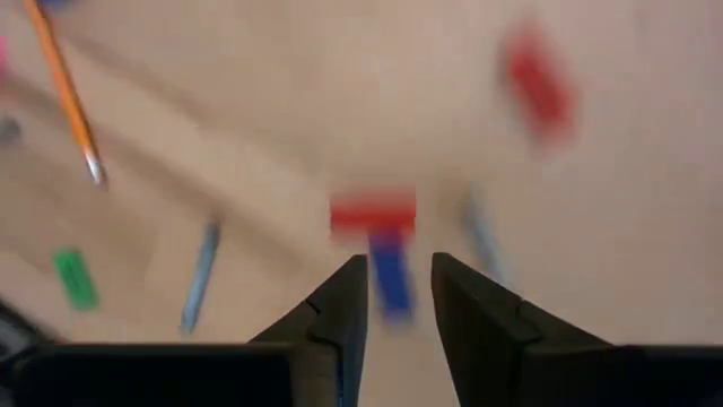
1. Say whether the blue eraser at column 385, row 244 is less than 7.5cm from the pincer tips.
No
2. In the end effector's frame, where vertically is the red eraser at column 536, row 75 compared with the gripper's line of pointing? Reply in plain English.
In the end effector frame, the vertical misalignment between the approach axis and the red eraser at column 536, row 75 is 5cm up.
3. How deep is the red eraser at column 536, row 75 relative to the fingertips, in the gripper's pointing direction? Reply in plain English.
Moving straight along its axis, the tool tip reaches the level of the red eraser at column 536, row 75 after 10cm.
